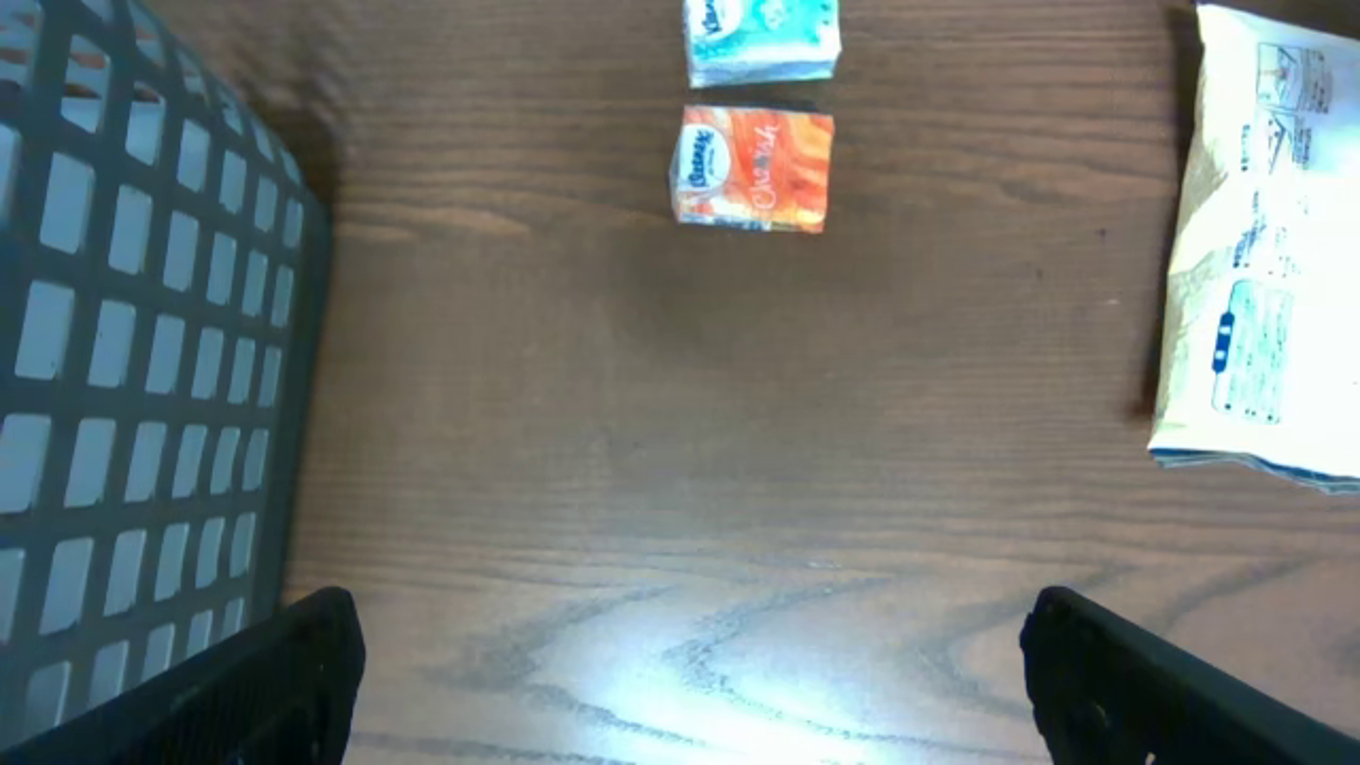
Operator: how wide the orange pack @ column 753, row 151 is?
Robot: Around 7.3 cm
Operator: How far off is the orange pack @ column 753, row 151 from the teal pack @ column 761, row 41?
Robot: Around 5.6 cm
